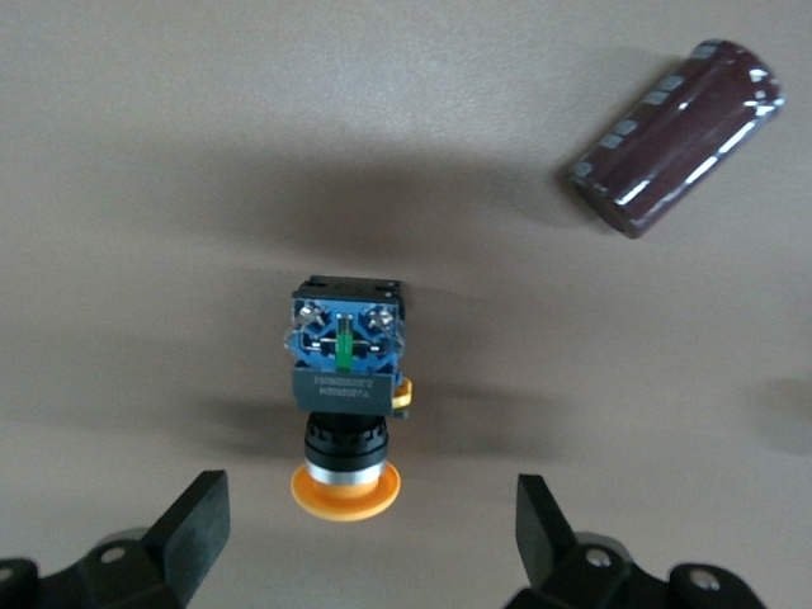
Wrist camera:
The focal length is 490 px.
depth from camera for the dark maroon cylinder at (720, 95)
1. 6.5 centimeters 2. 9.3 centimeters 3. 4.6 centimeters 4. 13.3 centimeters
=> 4. 13.3 centimeters
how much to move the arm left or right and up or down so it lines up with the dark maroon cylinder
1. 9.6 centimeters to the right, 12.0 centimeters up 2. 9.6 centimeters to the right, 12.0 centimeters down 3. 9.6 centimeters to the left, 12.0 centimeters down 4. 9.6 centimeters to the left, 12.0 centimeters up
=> 1. 9.6 centimeters to the right, 12.0 centimeters up
